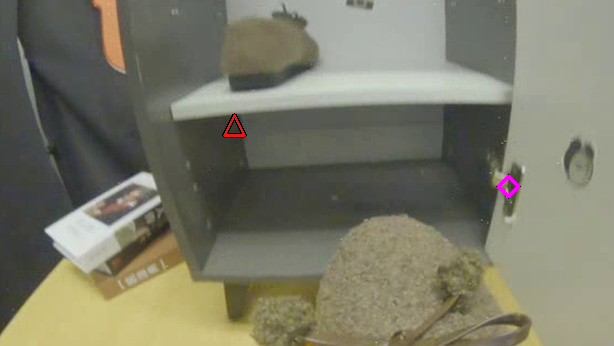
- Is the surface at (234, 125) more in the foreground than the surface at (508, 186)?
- no
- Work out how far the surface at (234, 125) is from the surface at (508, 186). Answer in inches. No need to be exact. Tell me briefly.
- 16 inches or so.
